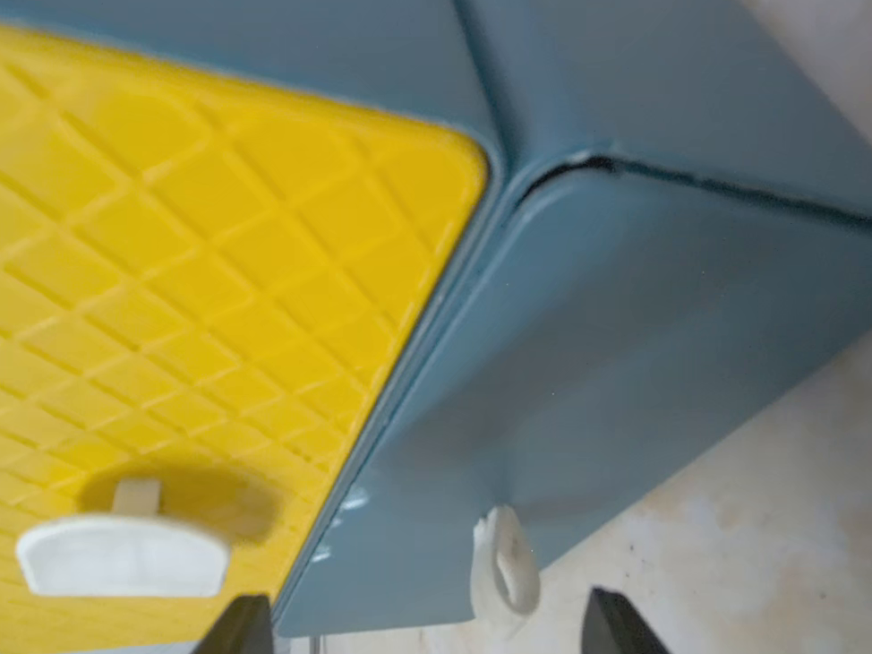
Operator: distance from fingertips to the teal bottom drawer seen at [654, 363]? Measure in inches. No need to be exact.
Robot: 2in
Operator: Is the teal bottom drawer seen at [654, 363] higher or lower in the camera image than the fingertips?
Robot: higher
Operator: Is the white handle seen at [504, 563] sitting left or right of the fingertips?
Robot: right
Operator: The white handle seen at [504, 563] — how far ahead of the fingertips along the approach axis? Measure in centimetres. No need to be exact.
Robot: 2cm
